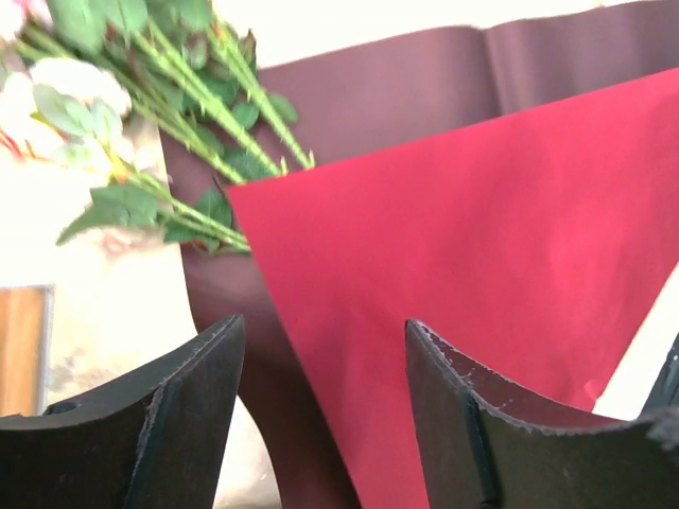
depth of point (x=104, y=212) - 0.249 m
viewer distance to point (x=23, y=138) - 0.246 m
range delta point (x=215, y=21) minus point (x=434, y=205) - 0.050 m
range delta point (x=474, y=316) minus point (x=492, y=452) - 0.204 m
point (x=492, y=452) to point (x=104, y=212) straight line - 0.259 m
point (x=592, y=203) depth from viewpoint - 0.299 m
